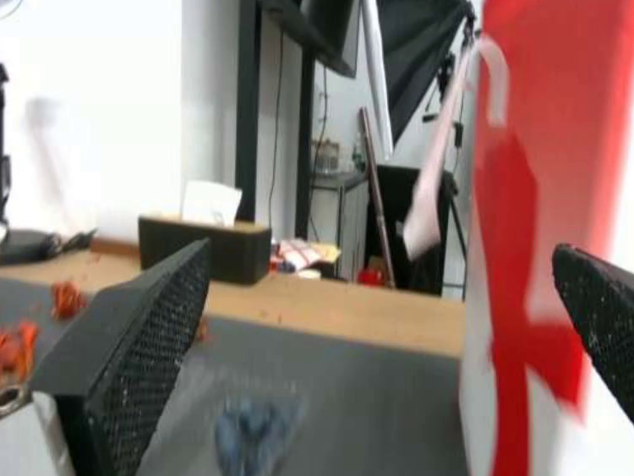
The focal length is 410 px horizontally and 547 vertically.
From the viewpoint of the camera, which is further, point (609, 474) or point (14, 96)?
point (14, 96)

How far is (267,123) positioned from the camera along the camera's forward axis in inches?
47.52

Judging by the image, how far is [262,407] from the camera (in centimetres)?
43.1

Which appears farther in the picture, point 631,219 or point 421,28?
point 421,28

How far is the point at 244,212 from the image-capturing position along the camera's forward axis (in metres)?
1.034

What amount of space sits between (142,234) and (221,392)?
454 mm

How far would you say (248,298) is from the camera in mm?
722

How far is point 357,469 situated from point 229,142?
82.3 cm

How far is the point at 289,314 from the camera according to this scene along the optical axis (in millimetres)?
665

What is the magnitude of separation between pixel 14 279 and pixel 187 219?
0.931 feet

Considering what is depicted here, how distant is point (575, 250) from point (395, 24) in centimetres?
126.8

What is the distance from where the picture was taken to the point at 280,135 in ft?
4.304

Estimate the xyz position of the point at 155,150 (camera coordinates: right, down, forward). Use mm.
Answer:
(-343, -140, 898)

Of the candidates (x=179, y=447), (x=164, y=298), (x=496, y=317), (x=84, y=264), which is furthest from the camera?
(x=84, y=264)

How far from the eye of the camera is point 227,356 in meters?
0.524

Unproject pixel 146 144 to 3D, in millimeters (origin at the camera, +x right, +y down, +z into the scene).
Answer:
(-362, -150, 902)

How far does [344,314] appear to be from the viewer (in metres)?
0.677

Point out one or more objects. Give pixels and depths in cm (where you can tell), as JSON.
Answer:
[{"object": "bag", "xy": [564, 209]}, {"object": "blueberries", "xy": [251, 435], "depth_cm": 39.2}]
